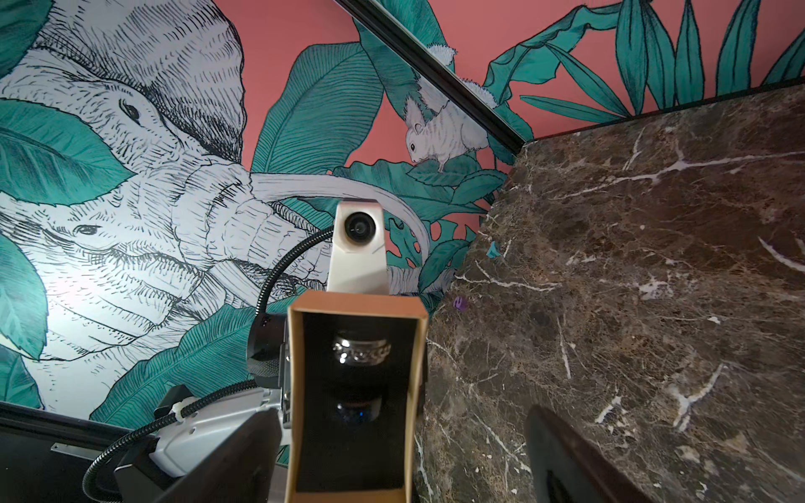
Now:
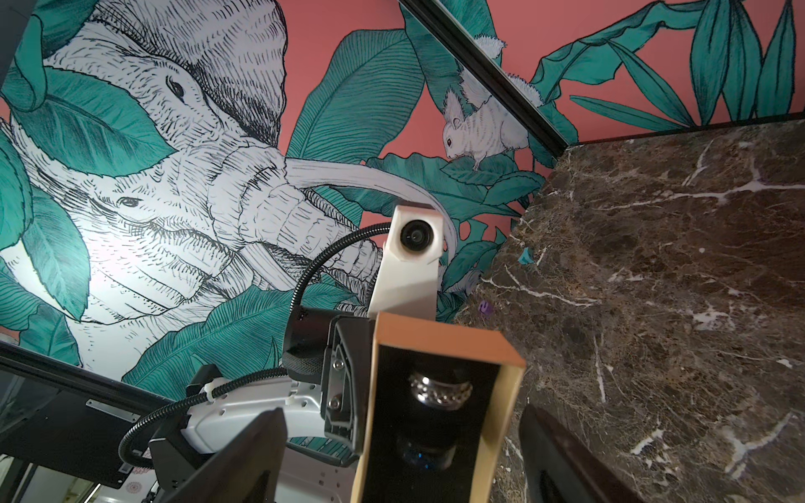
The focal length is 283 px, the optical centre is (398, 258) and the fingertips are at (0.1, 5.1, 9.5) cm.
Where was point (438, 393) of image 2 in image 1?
[355, 351]
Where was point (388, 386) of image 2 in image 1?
[315, 355]
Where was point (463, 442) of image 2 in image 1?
[391, 399]
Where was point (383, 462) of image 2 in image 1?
[320, 431]
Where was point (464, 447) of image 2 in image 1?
[393, 405]
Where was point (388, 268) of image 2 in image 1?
[337, 261]
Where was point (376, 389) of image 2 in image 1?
[303, 357]
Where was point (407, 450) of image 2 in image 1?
[337, 412]
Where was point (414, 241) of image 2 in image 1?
[358, 233]
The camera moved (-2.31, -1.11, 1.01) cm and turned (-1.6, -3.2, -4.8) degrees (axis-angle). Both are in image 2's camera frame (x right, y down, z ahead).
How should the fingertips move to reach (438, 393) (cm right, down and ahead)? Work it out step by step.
Match in image 1: (355, 351)
Lens distortion: small
With the camera's turn undone = (355, 351) rotated by (1.6, 3.2, 4.8) degrees = (364, 338)
Disparity in x = 364 - 438 = -74 px
Pixels from centre = 364 - 398 = -34 px
Depth = (focal length * move right - pixels from centre * move ahead) / disparity = (283 * (-2.31) - (-34) * 1.01) / (-74) = (-653.73 - (-34.34)) / (-74) = -619.39 / (-74) = 8.4 cm
Right of the camera: about 1.2 cm
Down from the camera: about 3.7 cm
Offset = (right, down, depth) - fingertips = (1.2, 3.7, 8.4) - (0.1, 5.1, 9.5) = (1.1, -1.4, -1.1) cm
Would the fingertips close on that exact spot? maybe
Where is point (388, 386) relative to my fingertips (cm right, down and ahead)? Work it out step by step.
Match in image 1: (315, 355)
Lens distortion: small
With the camera's turn undone = (315, 355) rotated by (1.6, 3.2, 4.8) degrees = (325, 338)
Disparity in x = 325 - 388 = -63 px
Pixels from centre = 325 - 398 = -73 px
Depth = (focal length * move right - pixels from centre * move ahead) / disparity = (283 * (-2.31) - (-73) * 1.01) / (-63) = (-653.73 - (-73.73)) / (-63) = -580 / (-63) = 9.2 cm
Right of the camera: about -0.3 cm
Down from the camera: about 3.9 cm
Offset = (right, down, depth) - fingertips = (-0.3, 3.9, 9.2) - (0.1, 5.1, 9.5) = (-0.4, -1.2, -0.3) cm
Would the fingertips close on that exact spot? maybe
